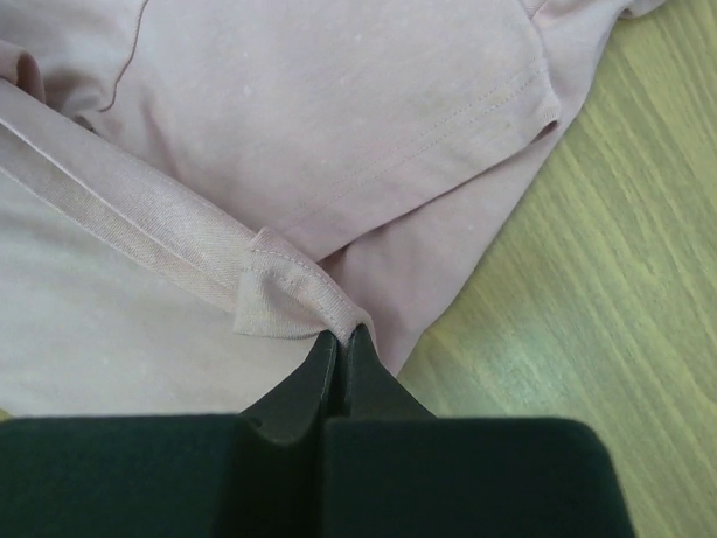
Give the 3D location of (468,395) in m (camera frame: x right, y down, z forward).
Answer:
(0.051, 0.058, 0.208)

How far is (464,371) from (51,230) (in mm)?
204

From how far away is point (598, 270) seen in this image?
0.19 metres

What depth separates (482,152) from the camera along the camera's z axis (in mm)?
193

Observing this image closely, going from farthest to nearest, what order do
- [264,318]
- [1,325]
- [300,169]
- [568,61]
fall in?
[1,325]
[300,169]
[568,61]
[264,318]

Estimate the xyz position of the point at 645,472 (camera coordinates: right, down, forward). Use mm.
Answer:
(127, 90, 198)

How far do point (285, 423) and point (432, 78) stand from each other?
0.17 m

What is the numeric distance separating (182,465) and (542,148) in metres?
0.19

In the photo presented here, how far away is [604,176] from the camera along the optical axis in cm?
18.8

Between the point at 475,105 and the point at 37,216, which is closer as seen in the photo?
the point at 475,105

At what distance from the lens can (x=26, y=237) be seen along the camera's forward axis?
0.22m

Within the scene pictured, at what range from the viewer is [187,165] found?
215 millimetres

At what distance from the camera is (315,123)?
0.677 ft

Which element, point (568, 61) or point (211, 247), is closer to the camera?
point (211, 247)

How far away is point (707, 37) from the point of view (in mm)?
176

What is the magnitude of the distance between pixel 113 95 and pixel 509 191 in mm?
188

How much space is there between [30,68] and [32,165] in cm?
5.6

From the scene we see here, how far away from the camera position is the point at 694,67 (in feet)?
0.58

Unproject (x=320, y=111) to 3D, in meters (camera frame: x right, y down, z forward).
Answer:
(-0.017, -0.070, 0.205)

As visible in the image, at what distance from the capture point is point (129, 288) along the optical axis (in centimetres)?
21.6

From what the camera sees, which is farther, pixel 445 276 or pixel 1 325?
pixel 1 325

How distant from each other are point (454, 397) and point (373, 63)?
0.15 m

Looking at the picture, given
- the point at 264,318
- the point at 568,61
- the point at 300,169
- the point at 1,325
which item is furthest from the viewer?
the point at 1,325
